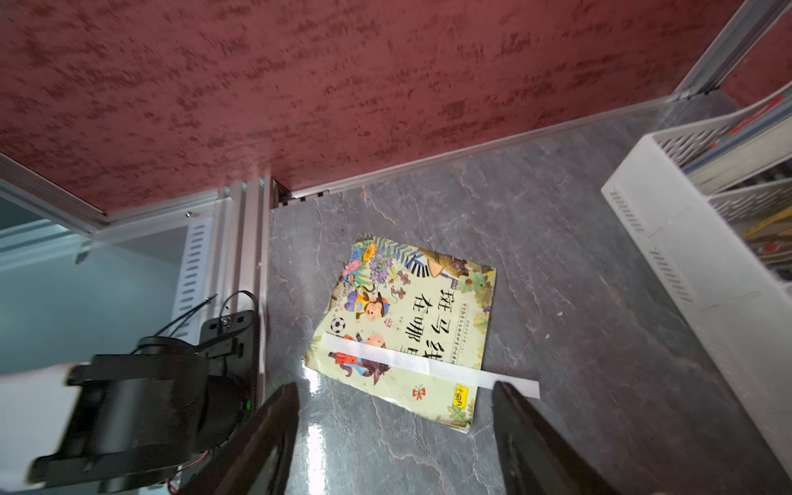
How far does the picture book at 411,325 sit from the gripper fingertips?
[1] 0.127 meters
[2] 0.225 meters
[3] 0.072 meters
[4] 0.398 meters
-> 2
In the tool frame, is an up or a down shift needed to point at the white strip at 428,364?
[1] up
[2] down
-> 2
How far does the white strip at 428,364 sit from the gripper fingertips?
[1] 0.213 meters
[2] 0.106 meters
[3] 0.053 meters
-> 1
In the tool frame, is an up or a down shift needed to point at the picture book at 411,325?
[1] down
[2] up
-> 1
